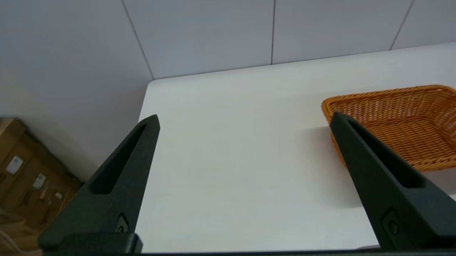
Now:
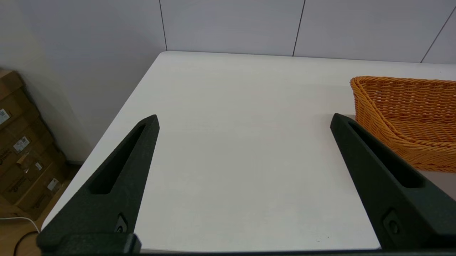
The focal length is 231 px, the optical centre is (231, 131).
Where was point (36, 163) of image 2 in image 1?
[56, 194]
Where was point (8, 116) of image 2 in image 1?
[21, 161]
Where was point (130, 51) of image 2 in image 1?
[119, 85]
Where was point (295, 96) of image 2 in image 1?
[277, 114]
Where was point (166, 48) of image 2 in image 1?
[153, 77]
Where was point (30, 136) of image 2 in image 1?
[45, 172]
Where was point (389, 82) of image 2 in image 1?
[355, 99]
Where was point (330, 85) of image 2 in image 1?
[307, 95]
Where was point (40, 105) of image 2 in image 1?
[46, 142]
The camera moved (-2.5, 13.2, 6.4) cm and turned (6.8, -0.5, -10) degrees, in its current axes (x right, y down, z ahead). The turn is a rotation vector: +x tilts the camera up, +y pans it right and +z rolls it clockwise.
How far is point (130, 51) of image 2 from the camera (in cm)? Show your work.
In image 1: (119, 85)
Lens distortion: small
Without the rotation = (119, 85) rotated by (-6.8, 0.5, 10) degrees = (131, 95)
Disparity in y = 95 − 51 = 44 px
Pixels from centre = 95 − 131 = -36 px
Depth = (focal length × move down − pixels from centre × move ahead) / disparity = (231 × 13.2 − (-36) × 6.4) / 44 = (3049.2 − (-230.4)) / 44 = 3279.6 / 44 = 74.5 cm
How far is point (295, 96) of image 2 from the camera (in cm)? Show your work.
In image 1: (277, 114)
Lens distortion: small
Without the rotation = (277, 114) rotated by (-6.8, 0.5, 10) degrees = (279, 150)
Disparity in y = 150 − 96 = 54 px
Pixels from centre = 150 − 131 = 19 px
Depth = (focal length × move down − pixels from centre × move ahead) / disparity = (231 × 13.2 − 19 × 6.4) / 54 = (3049.2 − 121.6) / 54 = 2927.6 / 54 = 54.2 cm
